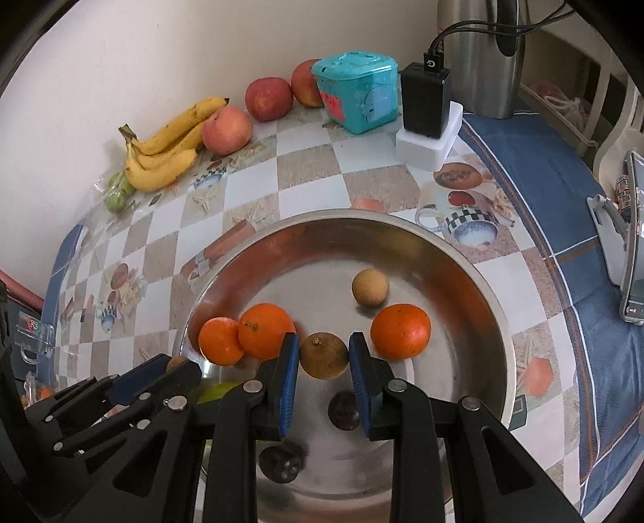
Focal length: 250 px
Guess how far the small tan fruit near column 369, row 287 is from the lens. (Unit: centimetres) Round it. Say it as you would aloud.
Sixteen centimetres.
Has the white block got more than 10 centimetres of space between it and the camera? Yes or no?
Yes.
